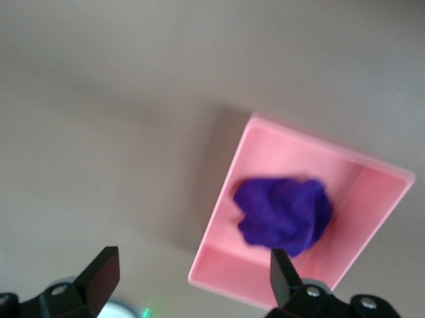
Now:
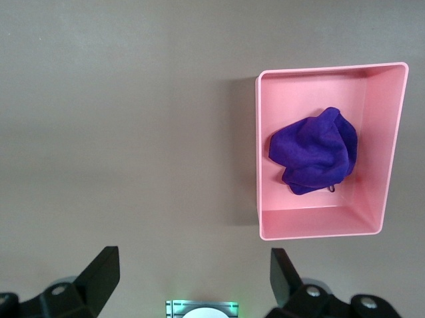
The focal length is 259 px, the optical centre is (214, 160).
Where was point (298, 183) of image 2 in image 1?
[251, 237]
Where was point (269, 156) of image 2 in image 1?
[234, 198]
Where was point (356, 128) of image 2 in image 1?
[334, 207]
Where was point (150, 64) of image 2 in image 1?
[143, 52]
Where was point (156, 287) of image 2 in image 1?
[78, 269]
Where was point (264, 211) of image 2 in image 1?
[205, 248]
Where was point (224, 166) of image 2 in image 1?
[184, 188]
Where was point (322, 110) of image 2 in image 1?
[307, 175]
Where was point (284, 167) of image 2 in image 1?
[244, 214]
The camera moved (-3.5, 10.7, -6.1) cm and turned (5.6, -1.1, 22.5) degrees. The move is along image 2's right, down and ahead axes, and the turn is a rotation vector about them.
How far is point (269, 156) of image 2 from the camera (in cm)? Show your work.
Same point in image 1: (234, 198)
Lens distortion: small
Without the rotation = (234, 198) rotated by (-5.6, 1.1, -22.5) degrees = (258, 212)
Parallax in y = 212 − 156 = 56 px
Pixels from centre = 212 − 160 = 52 px
Depth = (focal length × move down − pixels from centre × move ahead) / parallax = (259 × 10.7 − 52 × (-6.1)) / 56 = (2771.3 − (-317.2)) / 56 = 3088.5 / 56 = 55.2 cm
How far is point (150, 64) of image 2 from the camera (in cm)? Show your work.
Same point in image 1: (143, 52)
Lens distortion: small
Without the rotation = (143, 52) rotated by (-5.6, 1.1, -22.5) degrees = (120, 113)
Parallax in y = 113 − 64 = 49 px
Pixels from centre = 113 − 160 = -47 px
Depth = (focal length × move down − pixels from centre × move ahead) / parallax = (259 × 10.7 − (-47) × (-6.1)) / 49 = (2771.3 − 286.7) / 49 = 2484.6 / 49 = 50.7 cm
